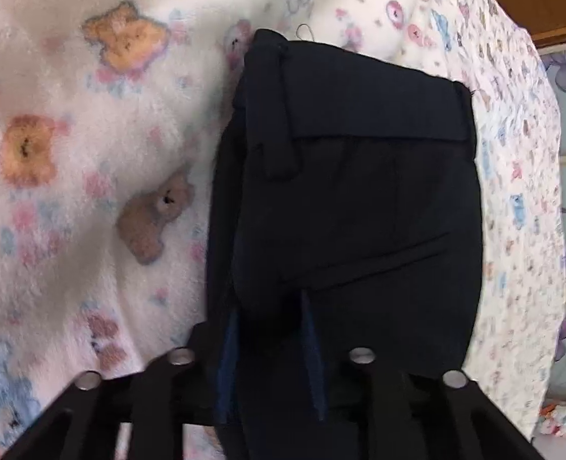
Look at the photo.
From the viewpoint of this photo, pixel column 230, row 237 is 102 millimetres away.
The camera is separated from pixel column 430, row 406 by 66 millimetres.
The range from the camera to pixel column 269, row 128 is 99 millimetres.
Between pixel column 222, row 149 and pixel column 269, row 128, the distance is 18 millimetres.
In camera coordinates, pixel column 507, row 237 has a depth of 291 millimetres.
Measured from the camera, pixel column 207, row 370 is 73 millimetres away.
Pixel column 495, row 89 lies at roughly 275 millimetres from the camera.
